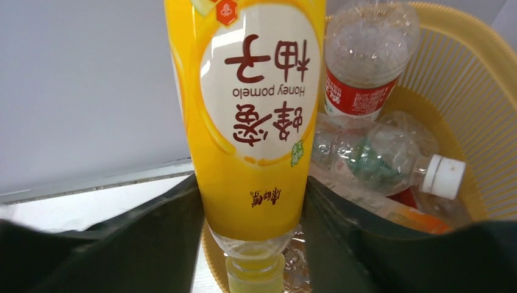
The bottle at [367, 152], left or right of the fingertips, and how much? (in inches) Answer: 4.0 right
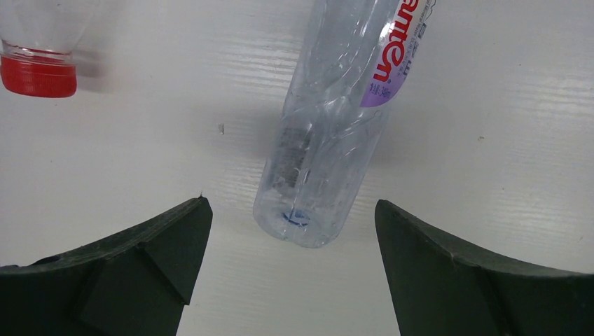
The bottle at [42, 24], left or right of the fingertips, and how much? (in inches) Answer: 5.5 left
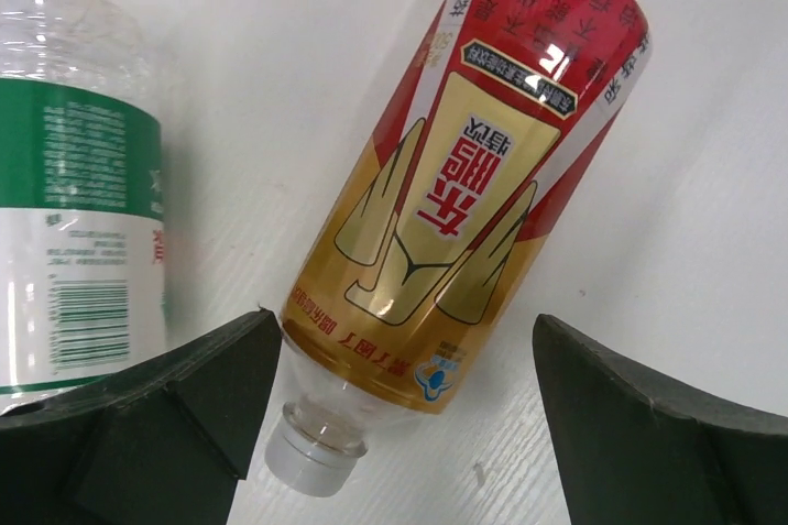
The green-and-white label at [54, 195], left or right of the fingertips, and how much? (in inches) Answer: 4.1 left
